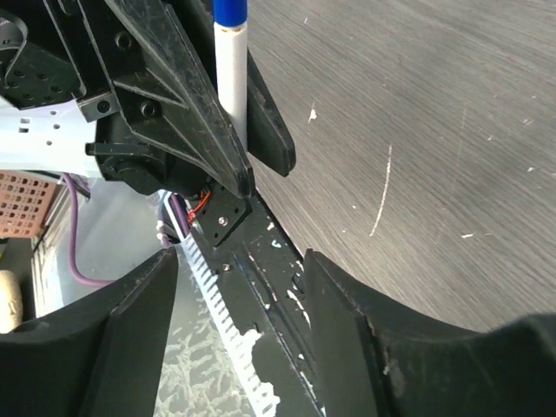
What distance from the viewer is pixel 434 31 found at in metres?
0.325

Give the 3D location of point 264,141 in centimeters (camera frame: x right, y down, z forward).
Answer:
(-0.5, -2.3, 13.0)

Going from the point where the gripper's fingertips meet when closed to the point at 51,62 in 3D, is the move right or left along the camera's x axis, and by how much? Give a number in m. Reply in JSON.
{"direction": "left", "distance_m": 0.123}

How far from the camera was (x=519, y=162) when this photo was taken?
0.266 m

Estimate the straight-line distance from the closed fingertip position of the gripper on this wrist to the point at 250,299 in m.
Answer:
0.248

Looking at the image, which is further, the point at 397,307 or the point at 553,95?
the point at 553,95

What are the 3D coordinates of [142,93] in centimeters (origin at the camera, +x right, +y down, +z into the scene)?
(-5.5, -4.6, 14.7)

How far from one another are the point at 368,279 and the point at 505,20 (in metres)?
0.219

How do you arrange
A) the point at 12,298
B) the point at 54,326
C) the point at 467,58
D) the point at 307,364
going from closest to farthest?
the point at 54,326 < the point at 467,58 < the point at 307,364 < the point at 12,298

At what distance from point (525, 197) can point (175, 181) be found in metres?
0.325

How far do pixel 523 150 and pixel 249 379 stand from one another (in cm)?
29.7

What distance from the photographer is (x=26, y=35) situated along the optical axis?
205 mm

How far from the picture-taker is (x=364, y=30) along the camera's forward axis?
0.371 metres

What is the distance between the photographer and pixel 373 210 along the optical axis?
0.325 m

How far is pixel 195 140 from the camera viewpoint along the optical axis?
0.136 meters

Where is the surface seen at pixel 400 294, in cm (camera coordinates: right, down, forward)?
(9.3, 6.6, 29.6)

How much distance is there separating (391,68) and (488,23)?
7.6 centimetres

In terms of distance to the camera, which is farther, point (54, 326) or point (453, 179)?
point (453, 179)

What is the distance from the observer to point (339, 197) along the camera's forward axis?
34.9 centimetres

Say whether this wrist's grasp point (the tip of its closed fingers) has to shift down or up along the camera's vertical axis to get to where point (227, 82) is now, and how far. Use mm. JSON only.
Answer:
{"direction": "up", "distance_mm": 58}

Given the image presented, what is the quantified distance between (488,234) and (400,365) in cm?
24.3

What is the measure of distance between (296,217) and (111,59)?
256 mm

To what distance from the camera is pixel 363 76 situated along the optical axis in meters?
0.360

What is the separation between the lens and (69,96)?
0.253m

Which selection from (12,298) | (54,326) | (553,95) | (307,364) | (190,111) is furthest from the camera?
(12,298)

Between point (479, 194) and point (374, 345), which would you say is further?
point (479, 194)

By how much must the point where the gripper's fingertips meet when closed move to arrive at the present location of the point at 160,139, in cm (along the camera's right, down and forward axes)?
(-3.4, -4.9, 0.8)
